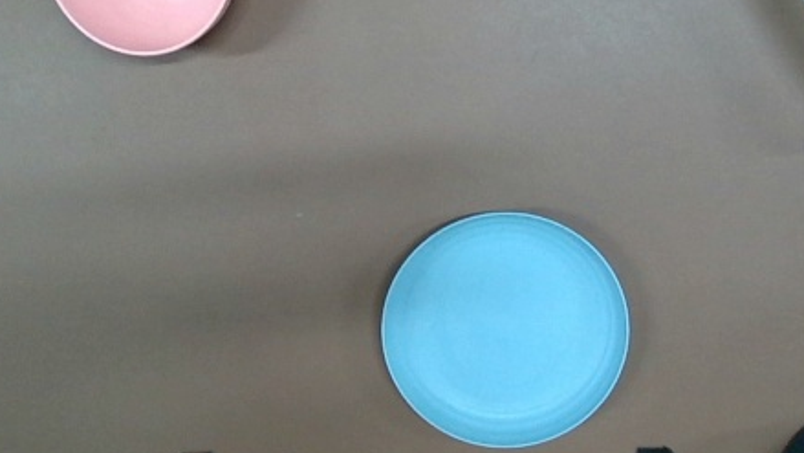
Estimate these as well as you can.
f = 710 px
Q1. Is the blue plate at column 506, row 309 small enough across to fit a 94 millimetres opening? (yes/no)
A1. no

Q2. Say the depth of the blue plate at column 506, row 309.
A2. 587 millimetres

